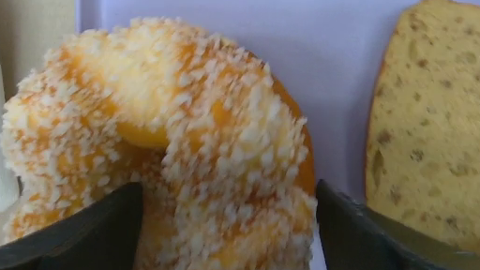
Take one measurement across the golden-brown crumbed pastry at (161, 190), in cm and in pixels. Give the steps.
Actual size ≈ 9.5 cm
Endpoints: (23, 197), (314, 184)
Size in pixels = √((314 - 23)² + (197 - 184)²) = 291 px
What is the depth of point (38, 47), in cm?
19.7
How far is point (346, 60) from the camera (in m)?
0.17
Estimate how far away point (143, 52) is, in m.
0.10
